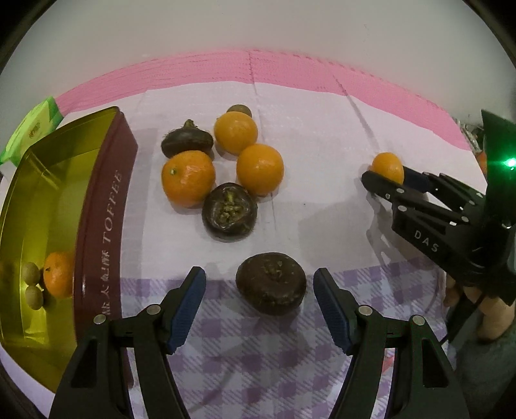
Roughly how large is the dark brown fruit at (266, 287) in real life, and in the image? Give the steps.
Real size: about 3.7 cm
Edge pixels: (250, 304), (294, 260)
Apparent size = sqrt((294 - 250)^2 + (304 - 260)^2) = 62 px
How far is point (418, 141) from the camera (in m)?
0.230
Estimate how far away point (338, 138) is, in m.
0.195
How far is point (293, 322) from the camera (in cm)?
11.9
